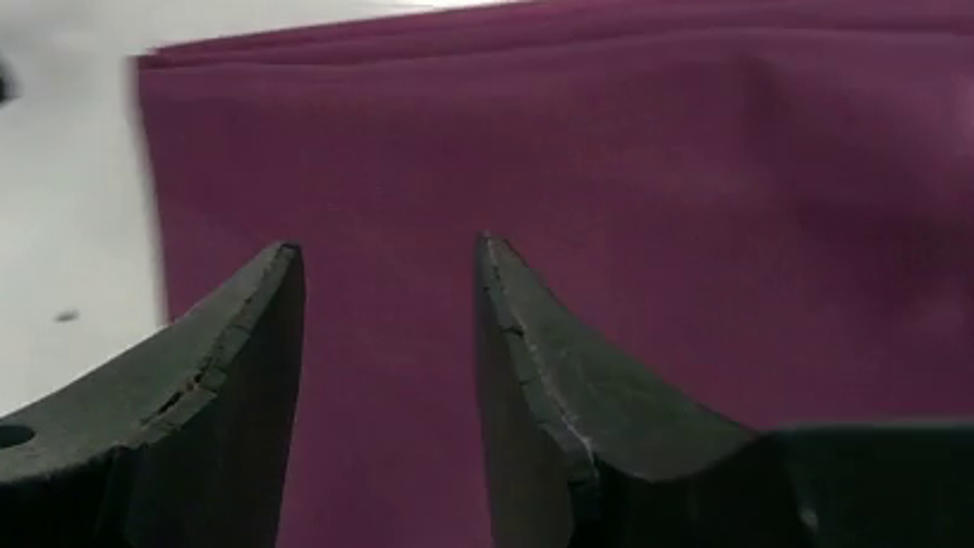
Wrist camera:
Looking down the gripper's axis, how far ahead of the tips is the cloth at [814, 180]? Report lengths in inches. Approximately 2.0 in.
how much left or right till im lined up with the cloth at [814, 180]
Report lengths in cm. 9.6 cm to the right.
